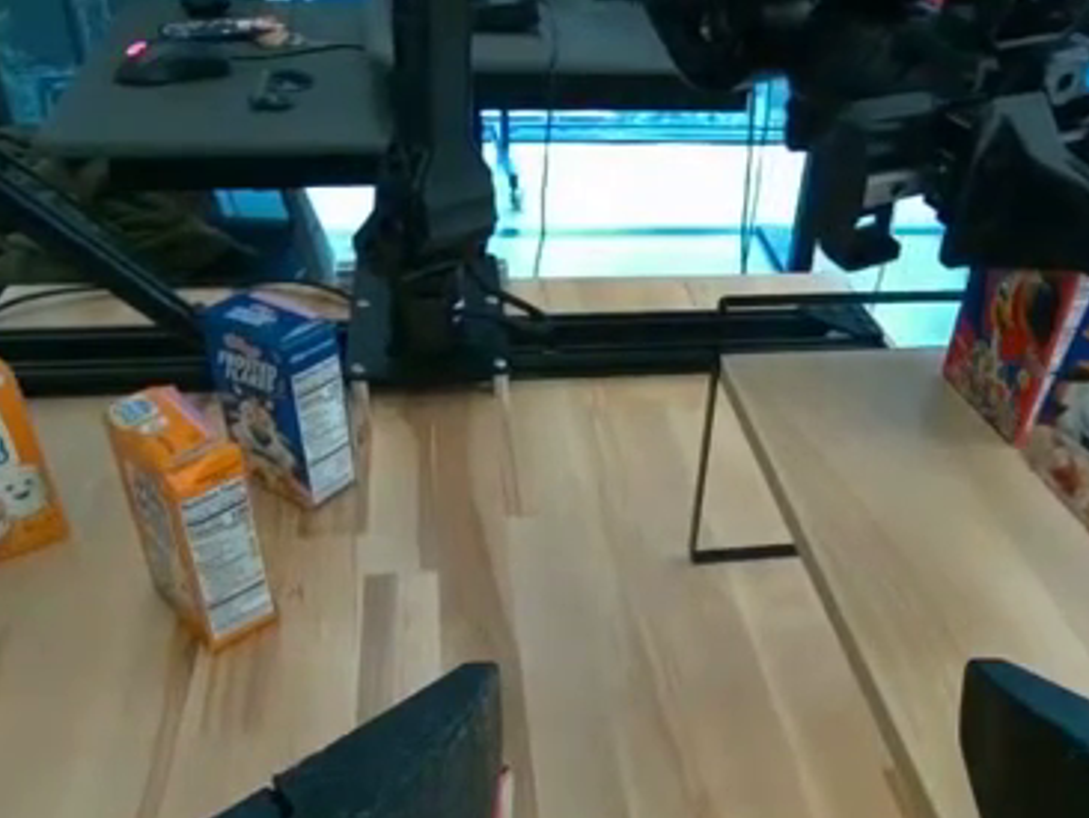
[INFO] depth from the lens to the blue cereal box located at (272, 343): 56.3cm
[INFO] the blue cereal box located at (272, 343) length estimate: 12.8cm
